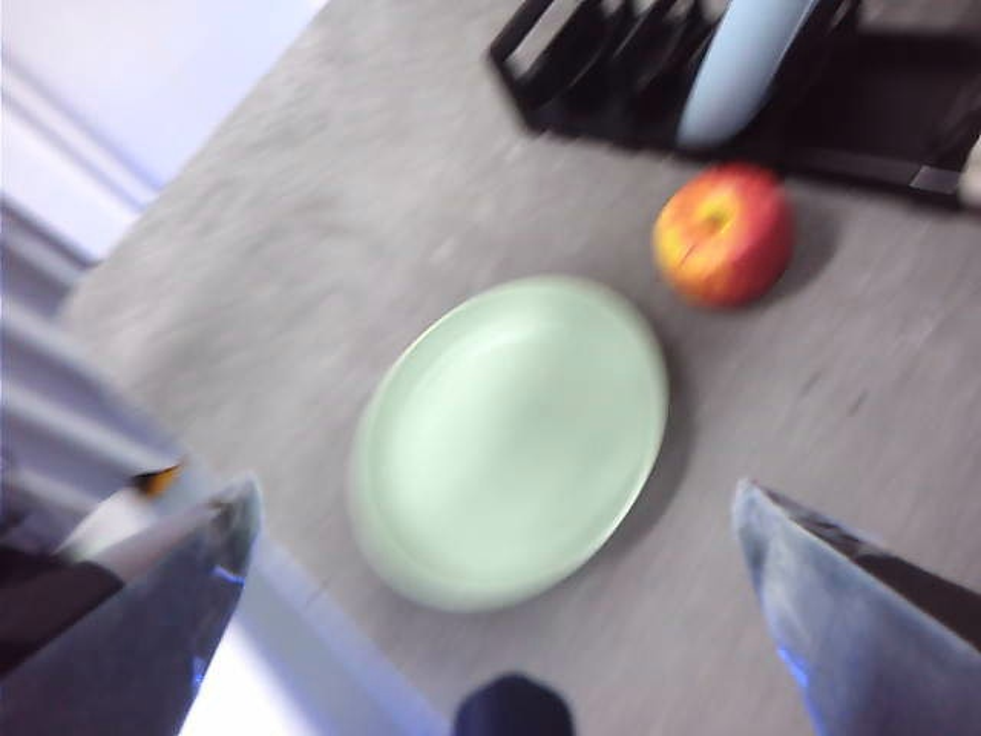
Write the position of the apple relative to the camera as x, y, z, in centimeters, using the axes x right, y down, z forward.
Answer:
(11.7, -7.0, 36.4)
